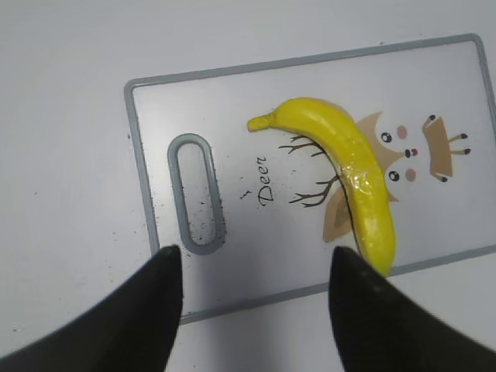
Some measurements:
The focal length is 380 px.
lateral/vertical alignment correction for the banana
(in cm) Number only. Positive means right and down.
5.0, -0.4
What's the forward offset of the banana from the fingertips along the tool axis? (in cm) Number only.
22.0
